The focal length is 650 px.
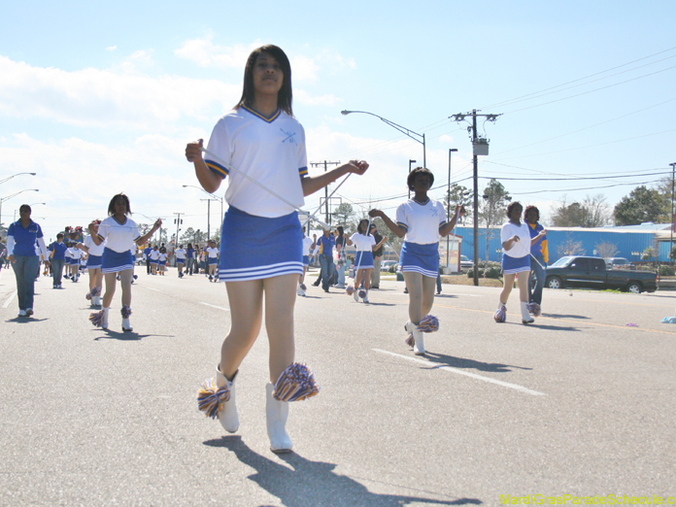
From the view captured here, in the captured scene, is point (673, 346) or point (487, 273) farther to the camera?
point (487, 273)

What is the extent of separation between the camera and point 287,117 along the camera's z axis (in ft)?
11.9

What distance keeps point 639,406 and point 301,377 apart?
8.52 feet

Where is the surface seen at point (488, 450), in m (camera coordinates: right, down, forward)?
(0.81, 1.07, 3.50)

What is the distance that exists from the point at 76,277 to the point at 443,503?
2775 centimetres

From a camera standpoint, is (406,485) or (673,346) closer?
(406,485)

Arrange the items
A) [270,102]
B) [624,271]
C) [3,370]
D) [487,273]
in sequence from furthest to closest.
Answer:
[487,273] > [624,271] > [3,370] > [270,102]

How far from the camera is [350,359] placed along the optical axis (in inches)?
256

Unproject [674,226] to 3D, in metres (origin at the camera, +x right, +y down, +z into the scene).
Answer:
(27.62, -2.19, 52.63)

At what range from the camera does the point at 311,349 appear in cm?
730

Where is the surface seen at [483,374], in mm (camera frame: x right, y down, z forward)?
(1275, 1062, 5663)

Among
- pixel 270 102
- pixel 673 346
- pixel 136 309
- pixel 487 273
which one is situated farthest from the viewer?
pixel 487 273

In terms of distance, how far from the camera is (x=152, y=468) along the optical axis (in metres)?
3.23

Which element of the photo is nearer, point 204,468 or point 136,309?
point 204,468

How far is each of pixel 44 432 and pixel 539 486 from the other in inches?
112

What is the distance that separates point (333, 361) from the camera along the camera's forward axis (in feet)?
21.0

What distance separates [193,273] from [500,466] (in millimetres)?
44184

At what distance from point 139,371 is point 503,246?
6.26 metres

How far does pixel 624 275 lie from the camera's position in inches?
1111

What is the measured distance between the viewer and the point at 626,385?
5243 millimetres

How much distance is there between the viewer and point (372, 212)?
260 inches

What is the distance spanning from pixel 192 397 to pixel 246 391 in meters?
0.41

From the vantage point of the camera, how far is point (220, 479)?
10.1 ft
